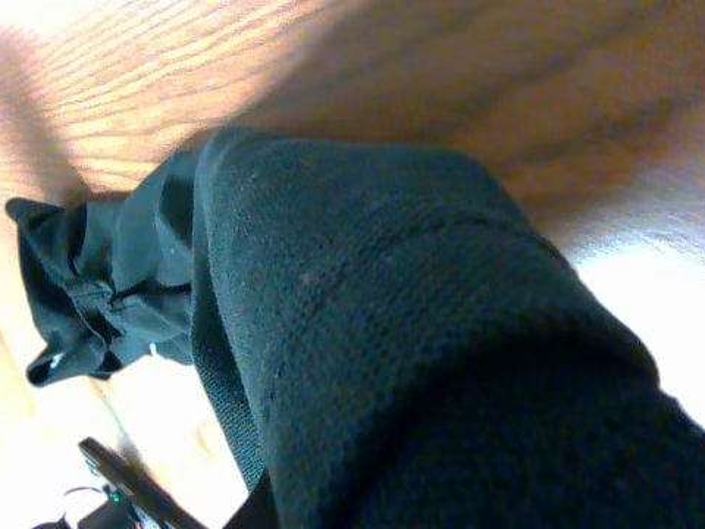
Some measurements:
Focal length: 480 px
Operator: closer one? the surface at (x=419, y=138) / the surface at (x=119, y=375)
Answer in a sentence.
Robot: Of the surface at (x=419, y=138) and the surface at (x=119, y=375), the shallower in depth is the surface at (x=419, y=138).
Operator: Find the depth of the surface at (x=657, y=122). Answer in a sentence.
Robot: The surface at (x=657, y=122) appears at a camera distance of 12.9 cm.
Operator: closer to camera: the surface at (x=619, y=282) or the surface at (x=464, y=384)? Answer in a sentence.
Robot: The nearer to the camera, of the surface at (x=619, y=282) and the surface at (x=464, y=384), is the surface at (x=464, y=384).
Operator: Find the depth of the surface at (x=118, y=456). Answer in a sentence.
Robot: The distance between the lens and the surface at (x=118, y=456) is 71.8 cm.
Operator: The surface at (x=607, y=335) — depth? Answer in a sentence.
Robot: The camera sees the surface at (x=607, y=335) at a depth of 6.6 cm.
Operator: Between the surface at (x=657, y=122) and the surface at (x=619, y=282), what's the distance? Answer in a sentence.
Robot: The straight-line distance between the surface at (x=657, y=122) and the surface at (x=619, y=282) is 4.9 cm.
